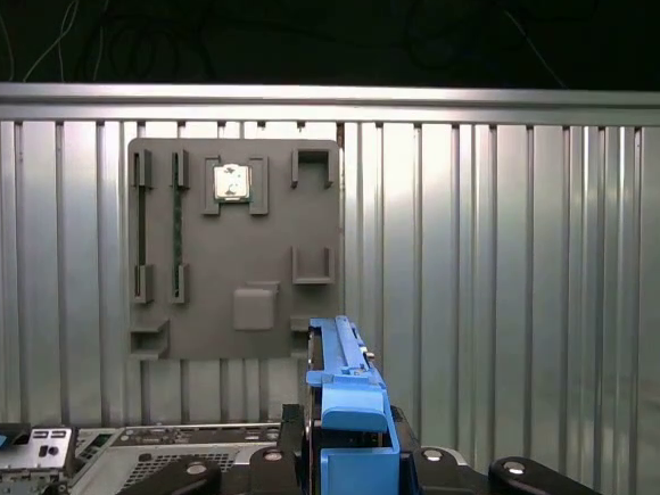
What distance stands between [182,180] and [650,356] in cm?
52.0

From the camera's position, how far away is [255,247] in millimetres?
442

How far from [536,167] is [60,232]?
1.603ft

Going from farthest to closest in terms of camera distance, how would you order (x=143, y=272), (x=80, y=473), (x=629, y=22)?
(x=629, y=22) > (x=143, y=272) > (x=80, y=473)

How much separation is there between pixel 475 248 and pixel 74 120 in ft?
1.391

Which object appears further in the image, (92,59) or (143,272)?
(92,59)

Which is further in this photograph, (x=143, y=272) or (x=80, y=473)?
(x=143, y=272)

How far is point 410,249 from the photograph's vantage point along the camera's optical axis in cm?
46.5

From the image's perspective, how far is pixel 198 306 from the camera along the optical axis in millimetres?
441

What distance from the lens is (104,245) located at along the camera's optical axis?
43.9 cm

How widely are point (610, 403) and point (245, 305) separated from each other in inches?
16.60

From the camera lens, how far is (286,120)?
0.451 m

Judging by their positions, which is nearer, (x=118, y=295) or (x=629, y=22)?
(x=118, y=295)

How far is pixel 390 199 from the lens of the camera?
0.463 m

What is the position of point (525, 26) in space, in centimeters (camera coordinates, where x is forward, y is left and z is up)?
(131.4, -56.6, 64.1)

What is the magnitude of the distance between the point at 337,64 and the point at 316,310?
3.304ft

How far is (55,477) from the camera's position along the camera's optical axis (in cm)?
31.6

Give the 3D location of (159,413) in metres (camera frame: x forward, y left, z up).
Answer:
(0.445, 0.171, -0.167)

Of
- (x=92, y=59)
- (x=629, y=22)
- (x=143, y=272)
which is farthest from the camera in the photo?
(x=629, y=22)

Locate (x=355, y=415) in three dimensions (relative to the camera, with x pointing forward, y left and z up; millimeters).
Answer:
(123, -7, -46)

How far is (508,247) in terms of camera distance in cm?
47.4

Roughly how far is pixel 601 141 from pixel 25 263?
23.83 inches

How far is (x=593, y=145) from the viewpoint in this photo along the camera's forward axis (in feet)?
1.570
